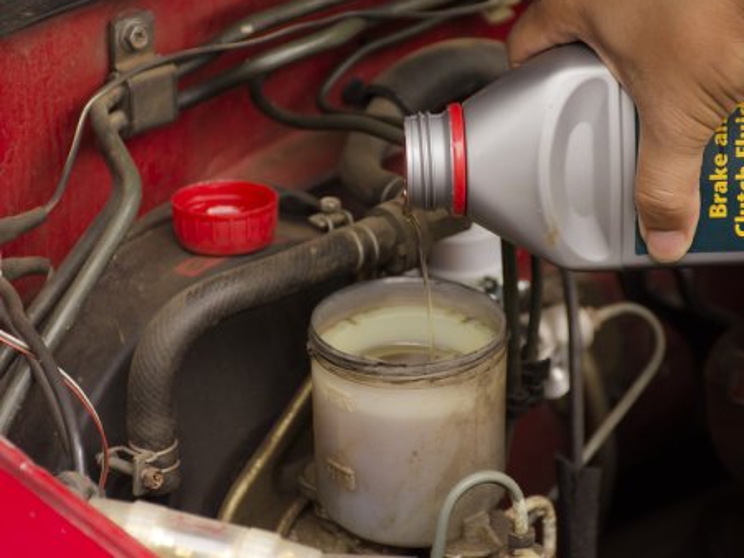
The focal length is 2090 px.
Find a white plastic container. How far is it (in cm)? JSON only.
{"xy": [406, 406], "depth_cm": 72.6}
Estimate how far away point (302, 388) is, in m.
0.804
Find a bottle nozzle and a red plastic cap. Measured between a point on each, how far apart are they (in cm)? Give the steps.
Bottle nozzle: at (436, 160), depth ≈ 70.9 cm
Red plastic cap: at (225, 217), depth ≈ 77.2 cm
Offset in the image plane ≈ 8.0 cm
Depth offset = 77.2 − 70.9 = 6.3 cm
Straight-line distance = √(offset in the image plane² + depth offset²) = √(8.0² + 6.3²) = 10.2 cm
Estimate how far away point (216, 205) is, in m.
0.797
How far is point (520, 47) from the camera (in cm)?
73.5
